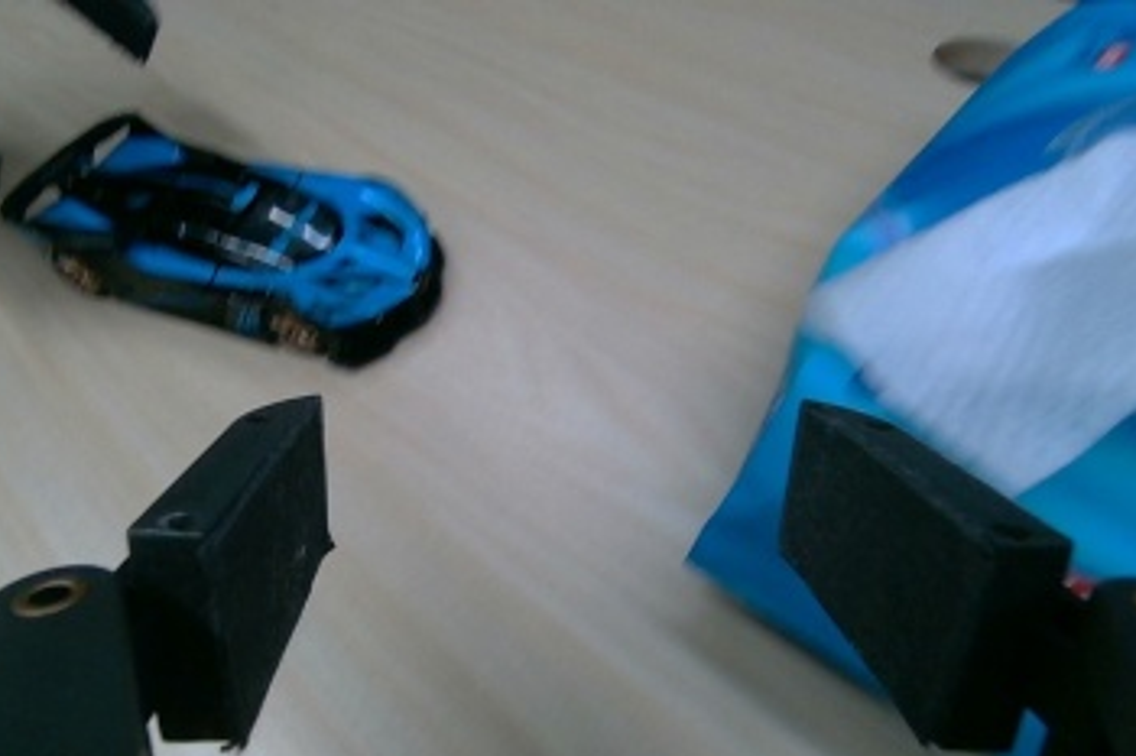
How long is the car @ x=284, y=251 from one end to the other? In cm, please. 15.5cm
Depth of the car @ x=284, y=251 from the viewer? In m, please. 0.230m
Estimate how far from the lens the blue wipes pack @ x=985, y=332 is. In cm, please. 13.6cm
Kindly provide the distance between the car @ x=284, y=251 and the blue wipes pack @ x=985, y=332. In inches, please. 7.5in
